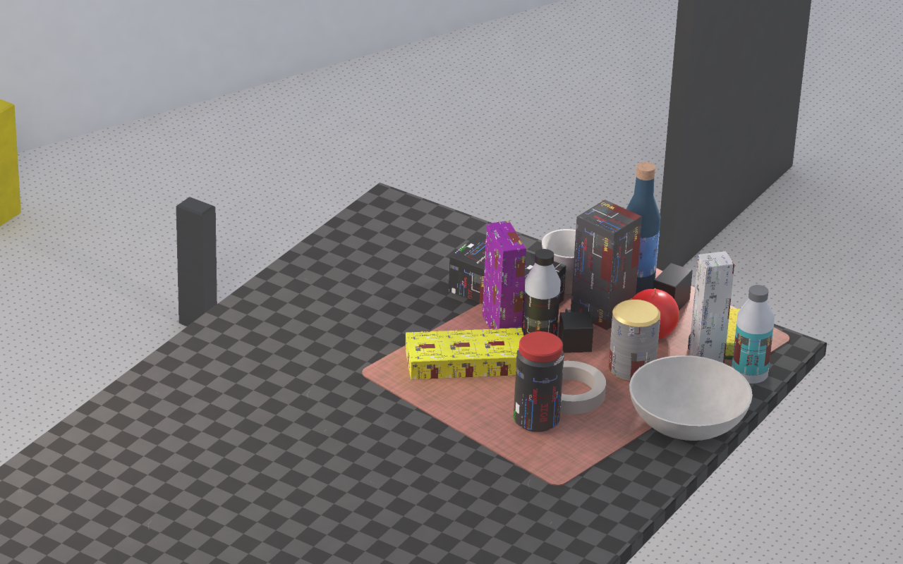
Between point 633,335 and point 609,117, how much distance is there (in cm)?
256.2

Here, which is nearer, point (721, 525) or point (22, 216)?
point (721, 525)

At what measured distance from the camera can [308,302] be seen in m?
4.496

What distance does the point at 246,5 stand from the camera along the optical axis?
265.08 inches

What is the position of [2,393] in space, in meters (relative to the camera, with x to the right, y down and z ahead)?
(-0.926, 0.231, 5.733)

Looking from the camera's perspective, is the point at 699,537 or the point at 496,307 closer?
the point at 496,307

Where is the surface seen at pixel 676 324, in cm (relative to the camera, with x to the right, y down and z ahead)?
(35.9, 6.8, 442.4)

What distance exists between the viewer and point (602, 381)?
14.073 ft

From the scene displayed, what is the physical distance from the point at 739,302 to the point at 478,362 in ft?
6.227

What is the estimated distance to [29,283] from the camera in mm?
6085

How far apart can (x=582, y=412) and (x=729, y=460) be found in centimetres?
142.0

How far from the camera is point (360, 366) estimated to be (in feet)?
14.266

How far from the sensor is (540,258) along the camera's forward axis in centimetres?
431.9

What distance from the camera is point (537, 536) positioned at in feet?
13.121

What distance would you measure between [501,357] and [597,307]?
8.45 inches

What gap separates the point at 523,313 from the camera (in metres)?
4.385

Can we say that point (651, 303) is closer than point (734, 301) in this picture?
Yes

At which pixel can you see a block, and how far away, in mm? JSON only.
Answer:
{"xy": [675, 283], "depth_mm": 4466}
